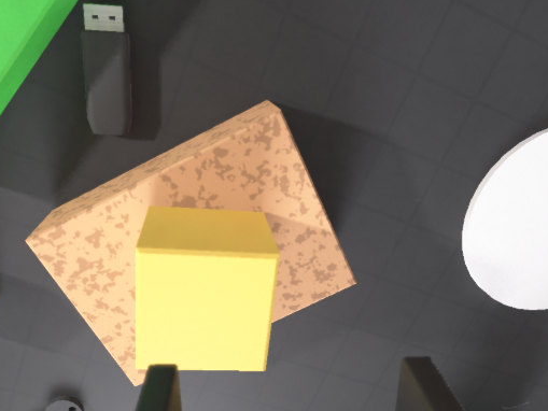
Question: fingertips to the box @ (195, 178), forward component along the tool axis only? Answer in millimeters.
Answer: It's 80 millimeters.

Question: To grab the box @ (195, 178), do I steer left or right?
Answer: I'm going with left.

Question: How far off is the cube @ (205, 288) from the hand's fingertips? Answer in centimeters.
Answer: 4.5 centimeters from the fingertips.

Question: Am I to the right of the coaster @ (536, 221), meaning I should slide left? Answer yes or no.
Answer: No

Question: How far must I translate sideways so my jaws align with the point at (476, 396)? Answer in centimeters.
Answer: It's 12.7 centimeters to the right.

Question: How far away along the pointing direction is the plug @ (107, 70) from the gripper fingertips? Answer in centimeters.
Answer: Close to 10.5 centimeters.

